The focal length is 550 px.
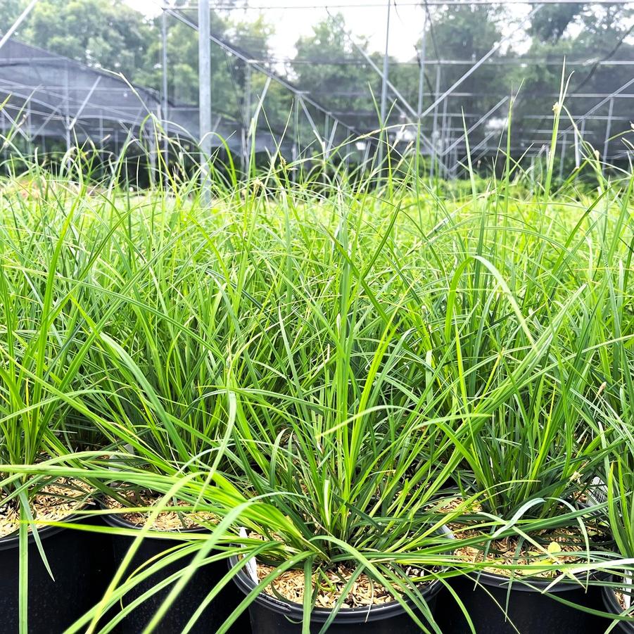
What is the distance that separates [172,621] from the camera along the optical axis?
0.61 meters

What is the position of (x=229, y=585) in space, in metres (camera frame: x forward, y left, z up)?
(0.63, 0.10, -0.31)

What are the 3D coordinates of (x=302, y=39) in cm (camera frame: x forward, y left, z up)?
(639, 16, 322)

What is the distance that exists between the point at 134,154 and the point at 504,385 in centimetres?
640

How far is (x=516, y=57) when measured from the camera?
252 inches

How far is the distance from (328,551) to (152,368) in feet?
1.04

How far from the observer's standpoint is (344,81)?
6.77 meters

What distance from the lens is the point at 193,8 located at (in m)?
5.50

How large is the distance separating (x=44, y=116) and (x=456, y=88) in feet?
17.2

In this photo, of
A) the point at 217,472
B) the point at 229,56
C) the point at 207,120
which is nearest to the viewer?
the point at 217,472

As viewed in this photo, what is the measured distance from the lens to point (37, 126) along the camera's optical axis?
23.1 ft

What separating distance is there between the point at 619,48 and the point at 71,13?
21.9 feet

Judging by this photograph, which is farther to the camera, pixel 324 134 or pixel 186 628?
pixel 324 134

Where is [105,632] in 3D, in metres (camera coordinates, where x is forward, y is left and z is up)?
(0.38, 0.14, -0.22)

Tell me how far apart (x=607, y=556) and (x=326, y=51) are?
6.80 meters

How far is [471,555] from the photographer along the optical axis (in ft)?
1.81

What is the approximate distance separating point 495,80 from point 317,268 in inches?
271

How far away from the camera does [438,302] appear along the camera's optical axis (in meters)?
0.70

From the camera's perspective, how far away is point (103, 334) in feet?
1.74

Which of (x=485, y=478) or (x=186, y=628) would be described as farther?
(x=485, y=478)

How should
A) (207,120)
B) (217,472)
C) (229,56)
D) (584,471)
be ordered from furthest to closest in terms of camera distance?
(229,56), (207,120), (584,471), (217,472)

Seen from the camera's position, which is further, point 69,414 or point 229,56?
point 229,56

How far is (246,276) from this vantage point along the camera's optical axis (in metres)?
0.79
